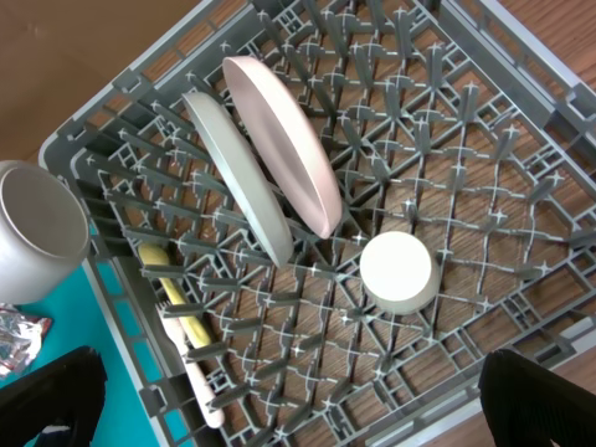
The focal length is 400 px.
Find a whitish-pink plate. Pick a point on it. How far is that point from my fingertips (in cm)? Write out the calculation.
Where the fingertips would meet: at (291, 369), depth ≈ 9.5 cm
Whitish-pink plate: at (302, 149), depth ≈ 28.6 cm
Forward = object depth − fingertip depth = 28.6 − 9.5 = 19.1 cm
Right of the fingertips ≈ 0.8 cm
Down from the fingertips ≈ -8.6 cm
Distance = √(forward² + right² + down²) = √(19.1² + 0.8² + (-8.6)²) = 21.0 cm
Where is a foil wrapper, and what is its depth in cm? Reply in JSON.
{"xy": [4, 333], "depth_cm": 55.0}
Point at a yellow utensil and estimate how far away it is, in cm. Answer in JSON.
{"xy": [153, 255], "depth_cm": 49.9}
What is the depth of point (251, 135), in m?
0.455
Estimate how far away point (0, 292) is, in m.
0.293
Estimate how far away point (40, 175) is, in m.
0.328
